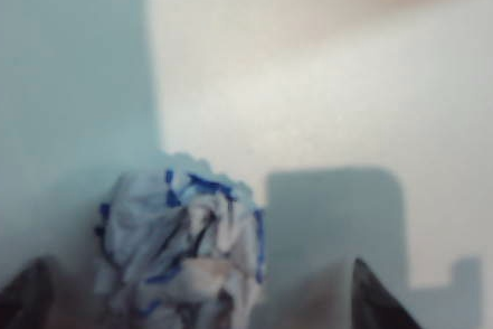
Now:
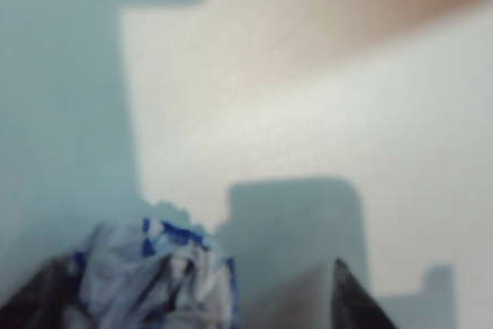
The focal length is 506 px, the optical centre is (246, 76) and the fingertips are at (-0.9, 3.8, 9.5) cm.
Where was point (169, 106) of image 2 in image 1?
[194, 69]
